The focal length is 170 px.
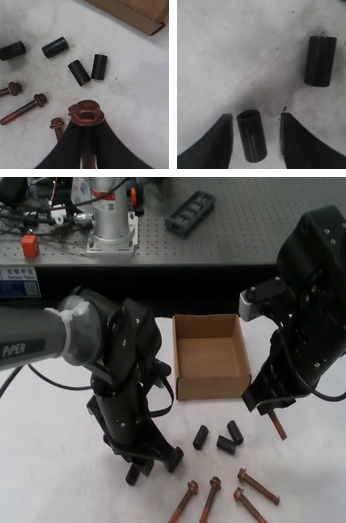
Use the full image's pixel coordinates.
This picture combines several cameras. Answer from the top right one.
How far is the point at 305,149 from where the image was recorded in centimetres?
7.6

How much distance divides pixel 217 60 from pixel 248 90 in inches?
1.16

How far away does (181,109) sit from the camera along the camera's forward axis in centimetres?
11.7

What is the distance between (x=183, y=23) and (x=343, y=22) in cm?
10.6

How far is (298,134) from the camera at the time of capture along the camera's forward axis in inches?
3.46

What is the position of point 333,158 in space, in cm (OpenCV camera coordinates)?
(2.7, 2.8, 6.9)

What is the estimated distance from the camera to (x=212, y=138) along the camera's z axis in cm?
8.4

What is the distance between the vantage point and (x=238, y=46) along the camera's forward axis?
115 mm

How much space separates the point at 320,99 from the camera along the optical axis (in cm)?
13.0

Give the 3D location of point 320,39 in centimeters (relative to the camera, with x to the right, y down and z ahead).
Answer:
(3.6, -2.8, 10.7)

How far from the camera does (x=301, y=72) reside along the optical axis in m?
0.124

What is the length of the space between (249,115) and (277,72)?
3.6 cm

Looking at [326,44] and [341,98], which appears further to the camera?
[341,98]

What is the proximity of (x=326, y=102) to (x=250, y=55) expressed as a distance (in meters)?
0.067

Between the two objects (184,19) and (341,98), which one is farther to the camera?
(341,98)

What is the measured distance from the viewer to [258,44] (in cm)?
11.6
